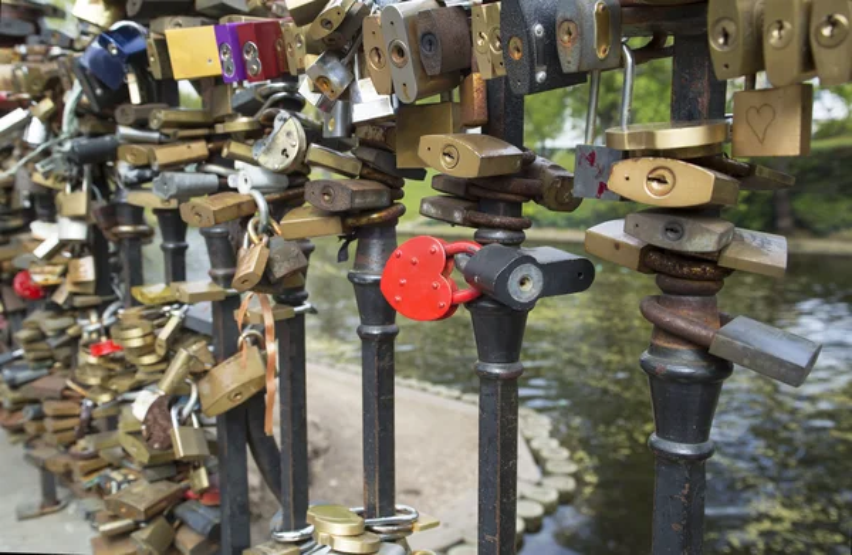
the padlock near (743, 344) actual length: 8.7 cm
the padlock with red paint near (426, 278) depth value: 68.4 cm
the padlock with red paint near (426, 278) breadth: 5.0 cm
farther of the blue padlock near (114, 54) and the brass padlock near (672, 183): the blue padlock
